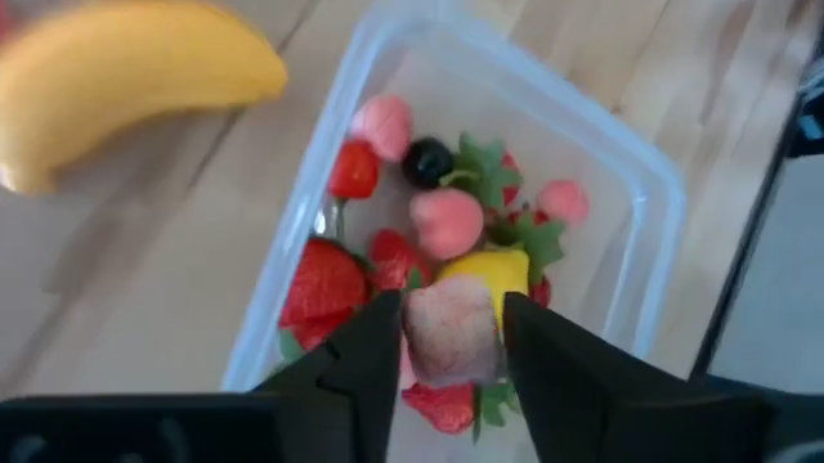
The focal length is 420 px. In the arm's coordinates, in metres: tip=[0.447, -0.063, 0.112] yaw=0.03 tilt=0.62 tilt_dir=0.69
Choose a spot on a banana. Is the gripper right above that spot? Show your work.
Banana: at (121, 62)
Where the gripper would land: (454, 308)
Offset right in the picture ~ -0.080 m
Offset up in the picture ~ 0.072 m
Picture right, in the arm's axes = (cos(yaw), sin(yaw)) = (cos(0.03), sin(0.03)) = (1.000, 0.030)
Picture up, in the arm's axes = (-sin(yaw), cos(yaw)) = (-0.030, 1.000)
Move = offset right * picture right + offset up * picture up = -0.080 * (1.000, 0.030) + 0.072 * (-0.030, 1.000) = (-0.082, 0.070) m
Goal = tip + move = (0.447, -0.063) + (-0.082, 0.070) = (0.365, 0.007) m
Distance to move = sqrt((-0.082)**2 + 0.070**2) = 0.108 m
Lined up (within 0.02 m)? 0.108 >= 0.02, so no
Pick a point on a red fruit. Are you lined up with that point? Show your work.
Red fruit: at (444, 404)
Where the gripper would land: (454, 308)
Offset right in the picture ~ 0.043 m (as if seen from straight overhead; perspective puts the point's pixel left of the landing spot)
Offset up in the picture ~ -0.057 m
Picture right, in the arm's axes = (cos(yaw), sin(yaw)) = (cos(0.03), sin(0.03)) = (1.000, 0.030)
Picture up, in the arm's axes = (-sin(yaw), cos(yaw)) = (-0.030, 1.000)
Move = offset right * picture right + offset up * picture up = 0.043 * (1.000, 0.030) + (-0.057) * (-0.030, 1.000) = (0.045, -0.056) m
Goal = tip + move = (0.447, -0.063) + (0.045, -0.056) = (0.492, -0.119) m
Distance to move = sqrt(0.045**2 + (-0.056)**2) = 0.072 m
Lined up (within 0.02 m)? 0.072 >= 0.02, so no
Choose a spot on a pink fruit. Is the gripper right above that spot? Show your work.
Pink fruit: at (444, 210)
Where the gripper would land: (454, 308)
Offset right in the picture ~ 0.038 m (as if seen from straight overhead; perspective puts the point's pixel left of the landing spot)
Offset up in the picture ~ 0.032 m
Picture right, in the arm's axes = (cos(yaw), sin(yaw)) = (cos(0.03), sin(0.03)) = (1.000, 0.030)
Picture up, in the arm's axes = (-sin(yaw), cos(yaw)) = (-0.030, 1.000)
Move = offset right * picture right + offset up * picture up = 0.038 * (1.000, 0.030) + 0.032 * (-0.030, 1.000) = (0.037, 0.033) m
Goal = tip + move = (0.447, -0.063) + (0.037, 0.033) = (0.484, -0.030) m
Distance to move = sqrt(0.037**2 + 0.033**2) = 0.050 m
Lined up (within 0.02 m)? 0.050 >= 0.02, so no
